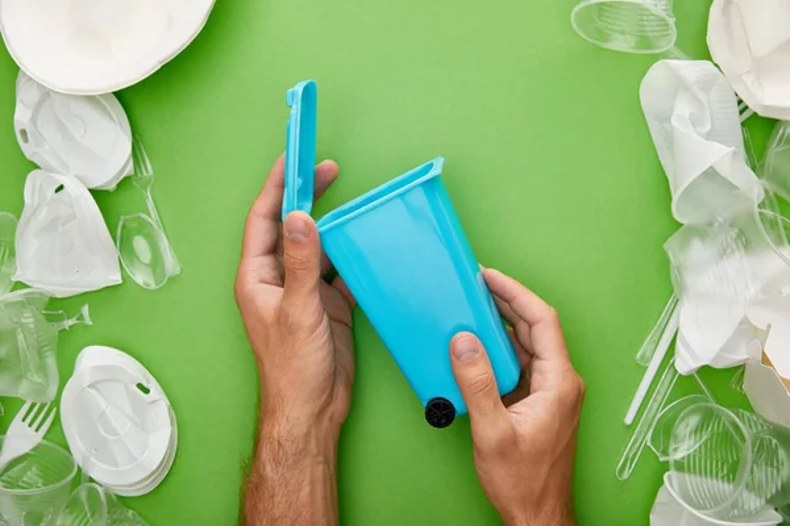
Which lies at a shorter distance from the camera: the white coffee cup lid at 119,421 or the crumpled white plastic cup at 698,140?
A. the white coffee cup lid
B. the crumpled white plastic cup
B
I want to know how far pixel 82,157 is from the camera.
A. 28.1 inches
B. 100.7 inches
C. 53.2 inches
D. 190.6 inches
A
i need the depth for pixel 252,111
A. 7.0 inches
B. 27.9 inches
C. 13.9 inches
B
